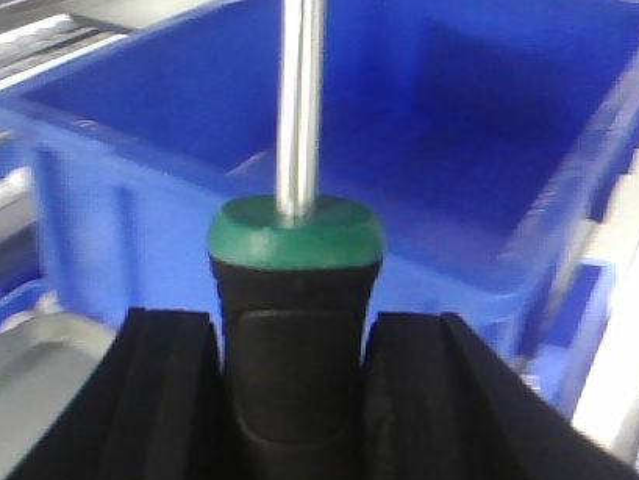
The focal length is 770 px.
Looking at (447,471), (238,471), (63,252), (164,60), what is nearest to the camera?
(447,471)

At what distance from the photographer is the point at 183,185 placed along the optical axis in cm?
40.5

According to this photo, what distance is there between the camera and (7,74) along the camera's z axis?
1.012 m

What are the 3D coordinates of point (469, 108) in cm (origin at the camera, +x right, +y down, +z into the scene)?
(15.8, -13.8, 80.8)

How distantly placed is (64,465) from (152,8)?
3.609ft

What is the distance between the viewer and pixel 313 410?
0.344ft

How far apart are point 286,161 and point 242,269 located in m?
0.017

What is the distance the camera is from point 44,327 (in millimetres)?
546

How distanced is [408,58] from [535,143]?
0.159m

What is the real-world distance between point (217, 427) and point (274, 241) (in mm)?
27

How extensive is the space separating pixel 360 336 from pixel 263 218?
0.021 metres

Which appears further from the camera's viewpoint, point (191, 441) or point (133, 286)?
point (133, 286)

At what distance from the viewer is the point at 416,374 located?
0.340ft

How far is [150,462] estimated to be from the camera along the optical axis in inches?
3.23

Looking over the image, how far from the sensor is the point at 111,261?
0.506 metres

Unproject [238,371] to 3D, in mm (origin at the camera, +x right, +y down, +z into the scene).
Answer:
(-11, 18, 106)

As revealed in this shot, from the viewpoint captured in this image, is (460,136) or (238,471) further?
(460,136)

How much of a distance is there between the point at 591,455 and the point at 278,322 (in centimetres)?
4.0

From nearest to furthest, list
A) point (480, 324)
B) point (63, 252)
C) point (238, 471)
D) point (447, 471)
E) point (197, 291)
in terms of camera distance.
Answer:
point (447, 471), point (238, 471), point (480, 324), point (197, 291), point (63, 252)

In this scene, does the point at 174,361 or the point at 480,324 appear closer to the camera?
the point at 174,361

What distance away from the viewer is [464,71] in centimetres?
79.3

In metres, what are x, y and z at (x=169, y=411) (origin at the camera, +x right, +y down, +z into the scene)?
(-0.017, 0.019, 0.090)

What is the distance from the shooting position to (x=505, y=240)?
658 mm
